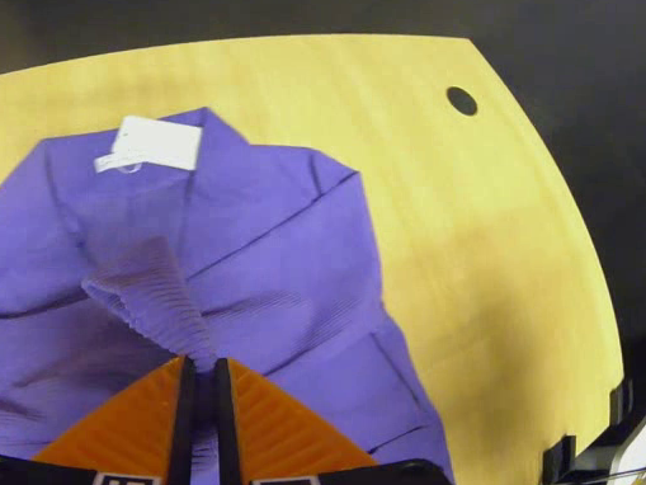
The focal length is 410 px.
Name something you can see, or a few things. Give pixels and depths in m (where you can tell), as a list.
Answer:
- yellow wooden table (513, 246): 0.424 m
- sleeve (154, 298)
- white tag (149, 142): 0.322 m
- purple garment (274, 273): 0.306 m

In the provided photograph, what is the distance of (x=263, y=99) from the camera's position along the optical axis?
0.390 m

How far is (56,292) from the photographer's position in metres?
0.256

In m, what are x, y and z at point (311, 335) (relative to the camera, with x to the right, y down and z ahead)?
(-0.006, 0.079, 0.299)

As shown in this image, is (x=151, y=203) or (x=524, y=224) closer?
(x=151, y=203)

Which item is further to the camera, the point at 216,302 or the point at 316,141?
the point at 316,141

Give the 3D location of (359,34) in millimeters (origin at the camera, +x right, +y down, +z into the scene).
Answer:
(66, -302, 472)

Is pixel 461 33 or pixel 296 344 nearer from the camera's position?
pixel 296 344

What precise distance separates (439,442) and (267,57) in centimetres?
47.0

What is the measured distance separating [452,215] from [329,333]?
7.82 inches

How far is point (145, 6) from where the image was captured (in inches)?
12.68

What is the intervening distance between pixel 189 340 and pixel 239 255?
0.501 feet

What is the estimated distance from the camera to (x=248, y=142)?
0.352 metres

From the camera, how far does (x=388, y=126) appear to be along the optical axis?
0.428m

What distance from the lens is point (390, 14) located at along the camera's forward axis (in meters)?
0.441

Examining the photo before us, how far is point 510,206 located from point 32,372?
1.653ft

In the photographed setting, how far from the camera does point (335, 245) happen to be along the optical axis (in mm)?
330

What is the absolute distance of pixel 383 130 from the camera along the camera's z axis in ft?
1.390
